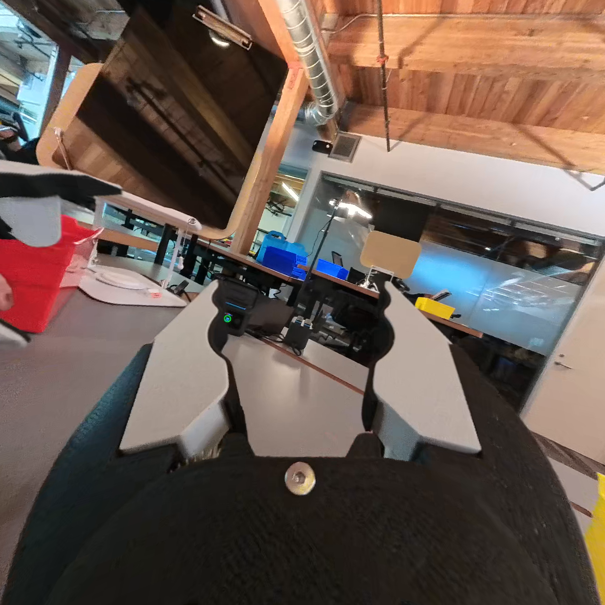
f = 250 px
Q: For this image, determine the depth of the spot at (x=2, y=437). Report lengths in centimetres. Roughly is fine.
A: about 15 centimetres
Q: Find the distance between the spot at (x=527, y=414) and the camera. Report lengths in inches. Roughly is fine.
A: about 123 inches
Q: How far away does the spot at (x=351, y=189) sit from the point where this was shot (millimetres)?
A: about 4076 millimetres
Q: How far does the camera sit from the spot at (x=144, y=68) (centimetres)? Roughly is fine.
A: about 48 centimetres
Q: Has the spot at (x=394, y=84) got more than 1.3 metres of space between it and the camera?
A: yes
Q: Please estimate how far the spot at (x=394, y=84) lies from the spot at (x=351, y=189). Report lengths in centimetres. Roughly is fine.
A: about 133 centimetres
